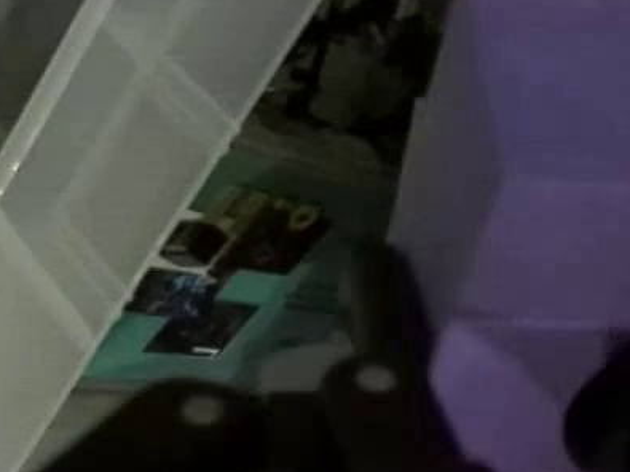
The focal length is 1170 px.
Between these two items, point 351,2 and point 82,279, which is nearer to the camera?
point 82,279

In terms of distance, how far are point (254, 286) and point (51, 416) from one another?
85 mm

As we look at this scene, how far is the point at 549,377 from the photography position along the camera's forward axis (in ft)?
0.474

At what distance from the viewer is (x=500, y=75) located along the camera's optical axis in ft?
0.443

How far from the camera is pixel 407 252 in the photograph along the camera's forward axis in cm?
16.3

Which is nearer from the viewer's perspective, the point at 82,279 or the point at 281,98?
the point at 82,279

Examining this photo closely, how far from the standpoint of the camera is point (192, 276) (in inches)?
11.59

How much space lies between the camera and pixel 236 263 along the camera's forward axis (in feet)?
0.981

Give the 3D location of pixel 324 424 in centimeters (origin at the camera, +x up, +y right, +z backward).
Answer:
(-1.9, 0.1, -12.0)

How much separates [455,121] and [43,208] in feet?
0.410

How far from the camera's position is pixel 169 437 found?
0.113 meters

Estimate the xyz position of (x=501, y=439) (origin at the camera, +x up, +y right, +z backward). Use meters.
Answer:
(-0.026, 0.024, -0.152)

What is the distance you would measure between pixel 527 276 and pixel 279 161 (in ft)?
0.497

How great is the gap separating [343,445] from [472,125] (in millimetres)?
44

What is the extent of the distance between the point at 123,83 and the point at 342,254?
108mm

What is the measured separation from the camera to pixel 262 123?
284 millimetres

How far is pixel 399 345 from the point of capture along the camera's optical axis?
138 millimetres

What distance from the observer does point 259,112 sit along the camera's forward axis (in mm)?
289

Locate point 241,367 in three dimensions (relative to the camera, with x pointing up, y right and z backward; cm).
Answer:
(-3.9, -2.2, -34.4)
